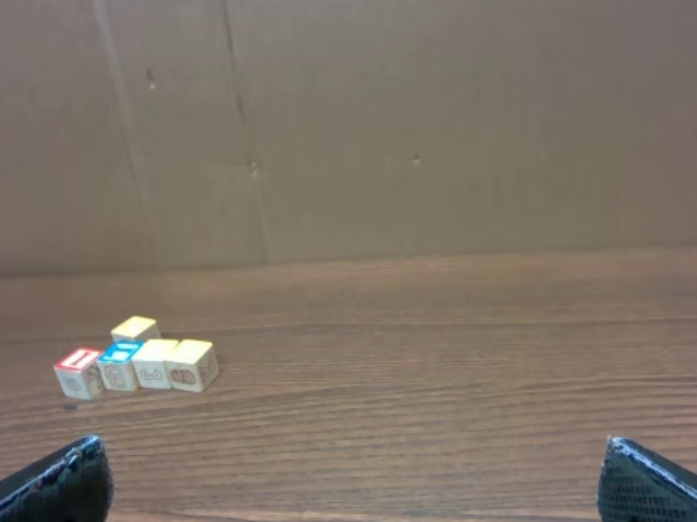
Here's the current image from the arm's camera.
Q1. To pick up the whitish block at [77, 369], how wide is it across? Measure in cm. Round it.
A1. 3 cm.

